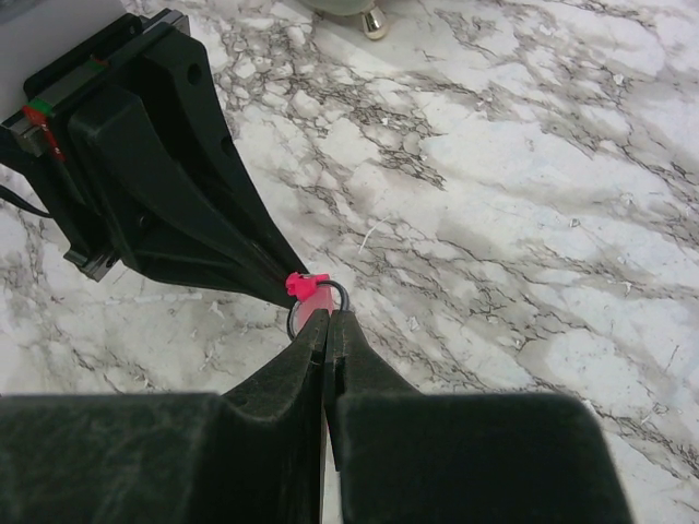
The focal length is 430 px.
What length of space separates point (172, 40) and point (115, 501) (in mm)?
162

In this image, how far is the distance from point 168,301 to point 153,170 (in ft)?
0.757

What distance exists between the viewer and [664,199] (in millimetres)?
320

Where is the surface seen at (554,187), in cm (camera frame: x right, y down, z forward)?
(16.1, -6.1, 33.9)

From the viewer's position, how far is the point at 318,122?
407 millimetres

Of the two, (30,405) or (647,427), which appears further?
(647,427)

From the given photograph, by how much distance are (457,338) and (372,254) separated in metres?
0.092

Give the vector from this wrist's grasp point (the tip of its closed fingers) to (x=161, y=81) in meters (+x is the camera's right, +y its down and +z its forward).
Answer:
(-0.061, -0.083, 0.003)

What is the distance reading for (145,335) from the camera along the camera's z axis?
348 mm

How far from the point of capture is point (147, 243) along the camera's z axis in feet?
0.627

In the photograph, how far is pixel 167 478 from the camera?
0.030 metres

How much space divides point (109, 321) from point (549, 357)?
1.132 ft

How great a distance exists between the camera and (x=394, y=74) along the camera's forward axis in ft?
1.362

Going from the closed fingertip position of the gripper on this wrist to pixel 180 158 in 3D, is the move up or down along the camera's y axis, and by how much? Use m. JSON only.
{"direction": "up", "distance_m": 0.062}

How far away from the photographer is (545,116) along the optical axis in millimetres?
367

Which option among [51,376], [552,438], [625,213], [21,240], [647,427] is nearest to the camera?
[552,438]

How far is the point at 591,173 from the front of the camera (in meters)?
0.339

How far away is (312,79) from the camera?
0.432 m

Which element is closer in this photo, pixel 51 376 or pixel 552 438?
pixel 552 438

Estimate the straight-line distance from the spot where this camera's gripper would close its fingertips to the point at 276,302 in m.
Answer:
0.069

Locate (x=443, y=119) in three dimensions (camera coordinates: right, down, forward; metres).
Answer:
(0.083, -0.129, 0.384)

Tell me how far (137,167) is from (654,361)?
31.6 centimetres

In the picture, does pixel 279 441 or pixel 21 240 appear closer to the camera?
pixel 279 441

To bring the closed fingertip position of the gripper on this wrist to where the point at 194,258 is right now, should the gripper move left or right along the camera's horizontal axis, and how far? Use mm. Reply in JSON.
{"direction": "left", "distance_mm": 64}

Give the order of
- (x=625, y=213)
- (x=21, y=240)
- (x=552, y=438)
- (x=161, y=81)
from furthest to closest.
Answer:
1. (x=21, y=240)
2. (x=625, y=213)
3. (x=161, y=81)
4. (x=552, y=438)

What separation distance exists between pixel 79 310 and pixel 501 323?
348 mm

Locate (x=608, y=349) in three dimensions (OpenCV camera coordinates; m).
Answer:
(0.172, 0.057, 0.285)
